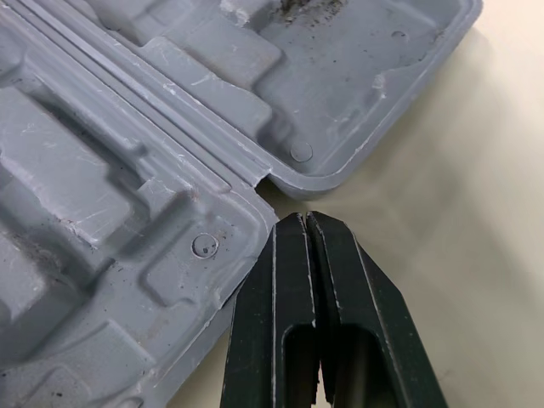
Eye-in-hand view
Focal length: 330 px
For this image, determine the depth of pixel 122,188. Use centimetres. About 9.8 cm
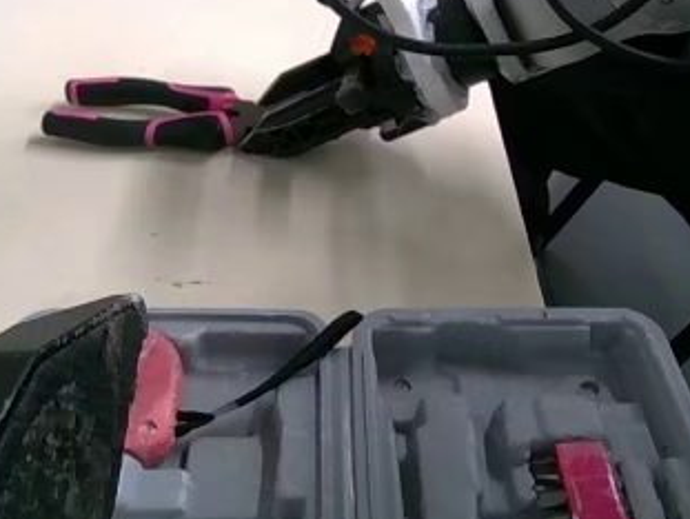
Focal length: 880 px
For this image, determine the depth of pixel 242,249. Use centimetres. About 38.2 cm
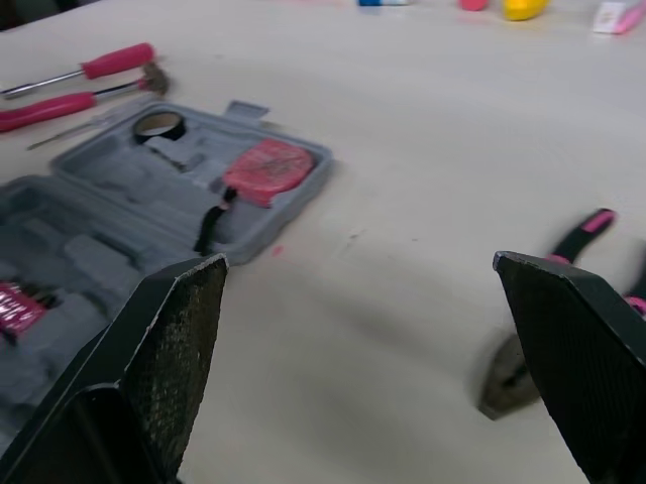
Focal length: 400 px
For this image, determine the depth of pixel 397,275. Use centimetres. About 22.7 cm
